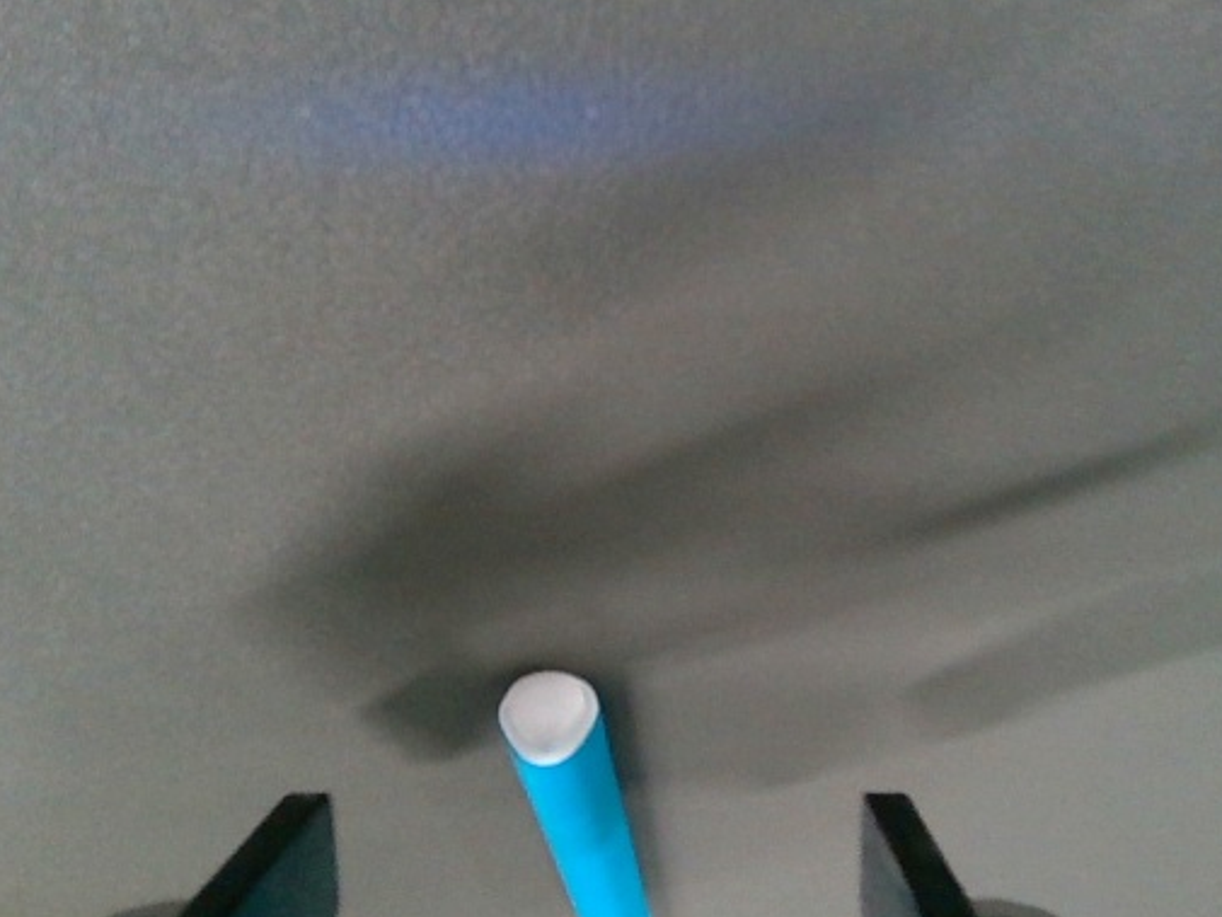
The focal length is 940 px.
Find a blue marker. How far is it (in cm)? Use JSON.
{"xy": [550, 712], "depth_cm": 14.0}
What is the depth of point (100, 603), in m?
0.127
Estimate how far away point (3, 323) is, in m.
0.094
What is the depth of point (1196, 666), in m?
0.152
